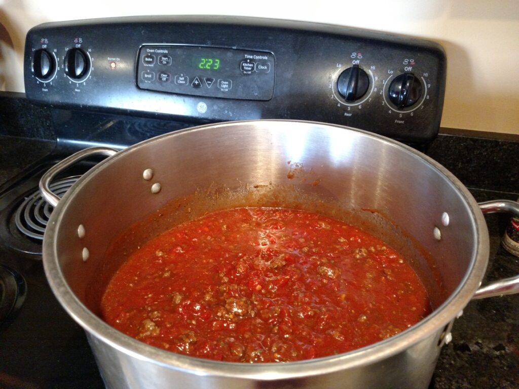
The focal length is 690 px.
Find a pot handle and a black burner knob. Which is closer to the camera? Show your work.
Pot handle: at (64, 166), depth ≈ 84.7 cm
Black burner knob: at (353, 83), depth ≈ 95.1 cm
Comparison: 84.7 < 95.1
Closer: pot handle
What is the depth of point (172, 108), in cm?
101.9
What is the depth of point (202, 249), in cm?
98.1
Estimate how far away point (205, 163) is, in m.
0.986
